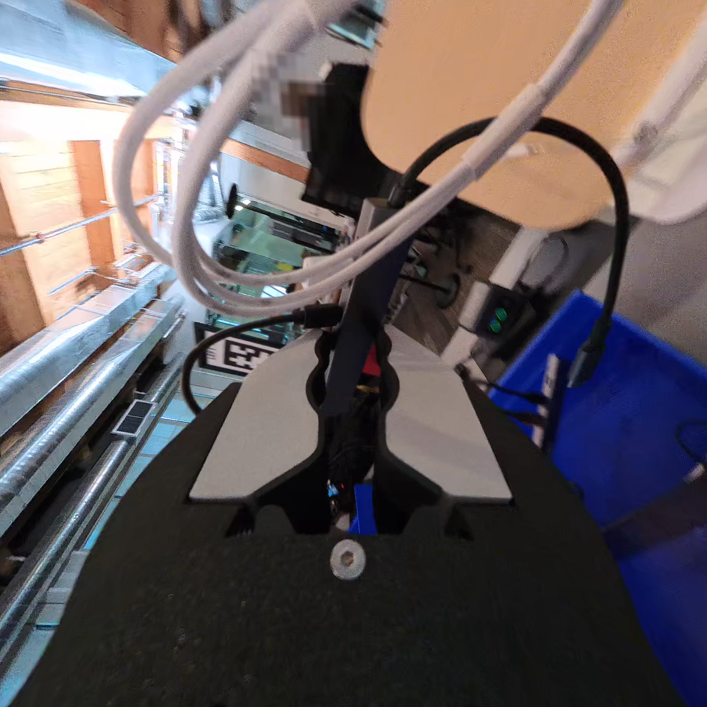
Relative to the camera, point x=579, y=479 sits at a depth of 32.1 cm.
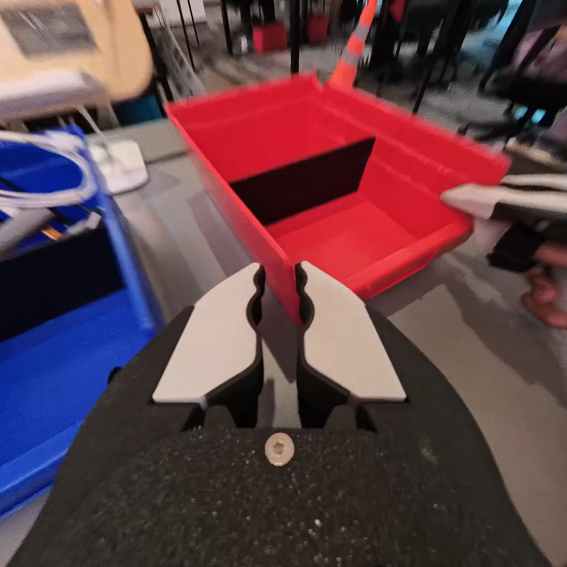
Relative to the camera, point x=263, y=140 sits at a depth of 35.3 cm.
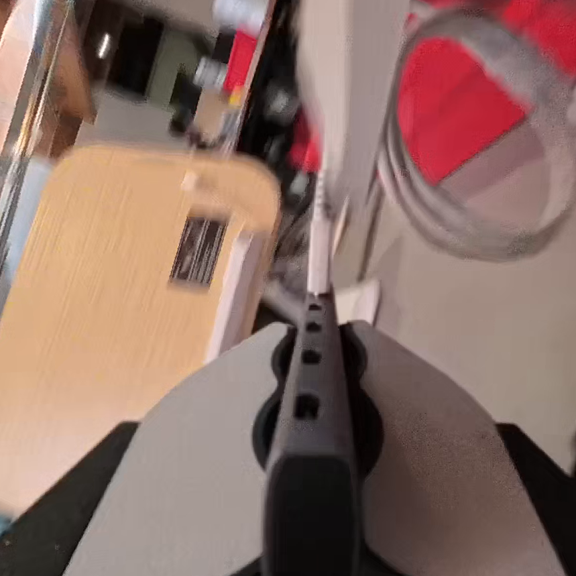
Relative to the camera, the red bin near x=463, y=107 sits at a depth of 33.3 cm.
